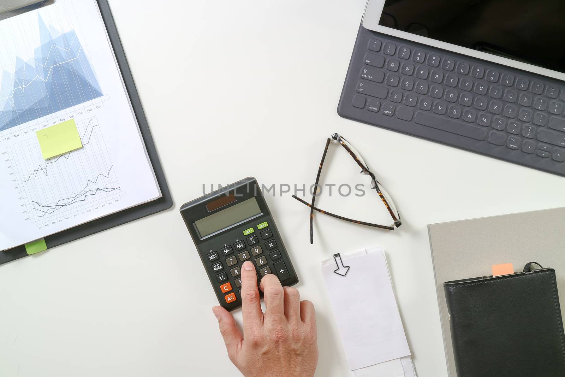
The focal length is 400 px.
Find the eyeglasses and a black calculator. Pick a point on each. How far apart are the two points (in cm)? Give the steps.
Eyeglasses: at (363, 172), depth ~ 49.1 cm
Black calculator: at (237, 239), depth ~ 48.5 cm
Difference in the image plane ~ 17.4 cm
Depth difference = 49.1 - 48.5 = 0.6 cm
Total distance = sqrt(difference in the image plane**2 + depth difference**2) = sqrt(17.4**2 + 0.6**2) = 17.4 cm
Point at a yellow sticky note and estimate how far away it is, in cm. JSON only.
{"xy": [59, 139], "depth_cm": 48.9}
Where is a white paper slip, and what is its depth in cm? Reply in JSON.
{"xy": [365, 309], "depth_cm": 49.0}
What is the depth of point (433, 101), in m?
0.487
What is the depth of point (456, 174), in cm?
49.9
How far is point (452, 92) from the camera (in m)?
0.487
